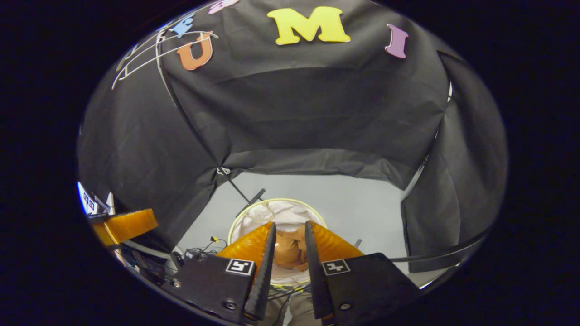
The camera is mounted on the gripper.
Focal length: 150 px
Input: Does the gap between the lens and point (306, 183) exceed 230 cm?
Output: no
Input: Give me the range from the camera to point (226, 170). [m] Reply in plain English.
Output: The camera sees point (226, 170) at a depth of 1.126 m.
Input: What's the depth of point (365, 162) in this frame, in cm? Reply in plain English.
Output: The range from the camera to point (365, 162) is 104.7 cm.
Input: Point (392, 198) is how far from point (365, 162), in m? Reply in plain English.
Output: Measured in 3D, the distance from point (365, 162) to point (392, 198) is 0.415 m.
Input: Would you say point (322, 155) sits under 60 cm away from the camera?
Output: no
